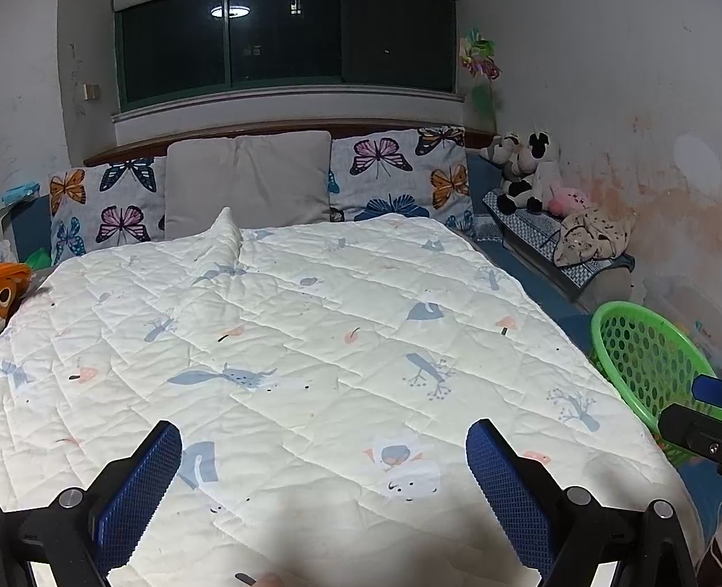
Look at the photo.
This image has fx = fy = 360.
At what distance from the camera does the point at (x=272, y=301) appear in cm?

40.5

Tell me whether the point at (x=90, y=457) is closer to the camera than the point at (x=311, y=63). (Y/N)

Y

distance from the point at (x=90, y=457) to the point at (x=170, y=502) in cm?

9.1

